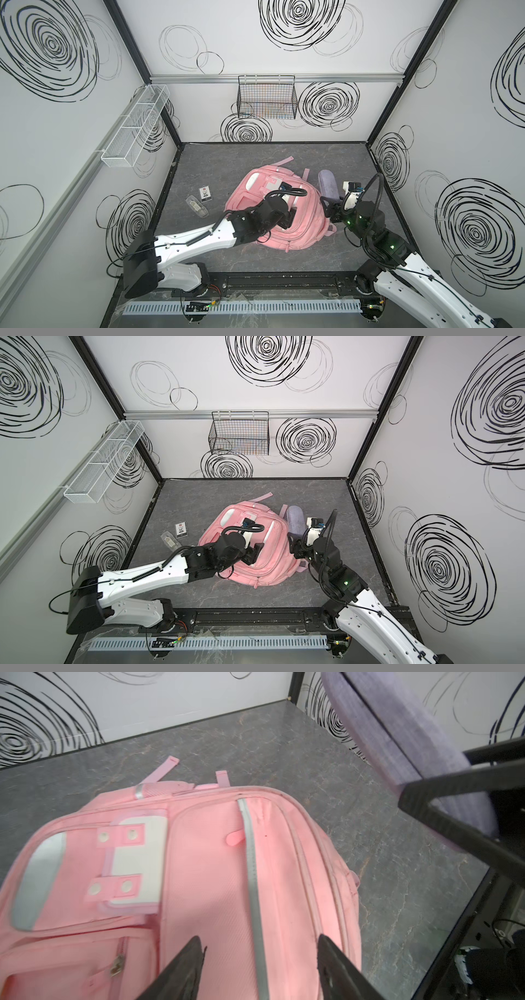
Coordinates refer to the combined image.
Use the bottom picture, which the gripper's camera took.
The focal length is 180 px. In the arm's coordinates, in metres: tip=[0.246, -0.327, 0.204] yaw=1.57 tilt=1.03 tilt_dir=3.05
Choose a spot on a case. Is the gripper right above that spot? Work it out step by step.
Case: pixel (398, 736)
Spot straight below the gripper: (246, 952)
Error right in the picture ≈ 0.077 m
Error up in the picture ≈ 0.099 m
Picture right, in the arm's axes = (cos(yaw), sin(yaw)) = (cos(1.57), sin(1.57)) = (0.001, 1.000)
Picture up, in the arm's axes = (-sin(yaw), cos(yaw)) = (-1.000, 0.001)
Move = error right · picture right + error up · picture up = 0.077 · (0.001, 1.000) + 0.099 · (-1.000, 0.001) = (-0.099, 0.077) m
Goal = tip + move = (0.246, -0.327) + (-0.099, 0.077) = (0.147, -0.250) m
Length of the move = √((-0.099)² + 0.077²) = 0.125 m
Lined up (within 0.02 m)? 0.125 ≥ 0.02, so no
